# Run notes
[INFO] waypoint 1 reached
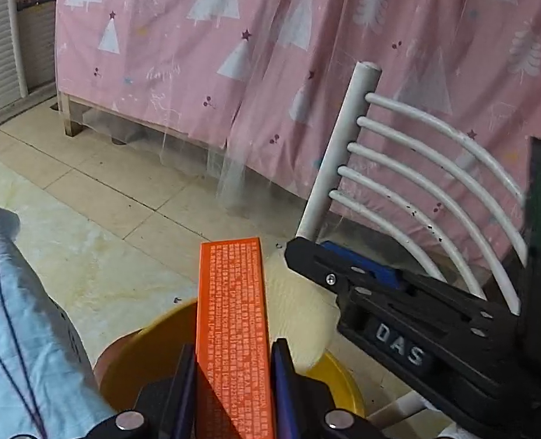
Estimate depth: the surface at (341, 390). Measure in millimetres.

319 mm

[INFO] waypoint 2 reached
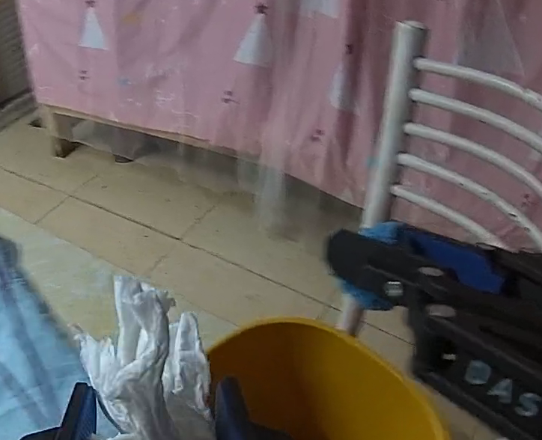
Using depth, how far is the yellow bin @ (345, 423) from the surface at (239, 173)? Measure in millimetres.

1039 mm

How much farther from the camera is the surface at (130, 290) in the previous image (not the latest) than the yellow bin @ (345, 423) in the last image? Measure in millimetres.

637 mm

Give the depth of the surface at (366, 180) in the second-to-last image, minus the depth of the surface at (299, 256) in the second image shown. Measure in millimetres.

-954 mm

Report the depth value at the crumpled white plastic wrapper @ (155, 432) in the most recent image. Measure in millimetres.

92 mm

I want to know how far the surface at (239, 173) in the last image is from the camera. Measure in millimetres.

1394 mm

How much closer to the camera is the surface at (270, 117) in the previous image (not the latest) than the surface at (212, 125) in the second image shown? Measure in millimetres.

187 mm

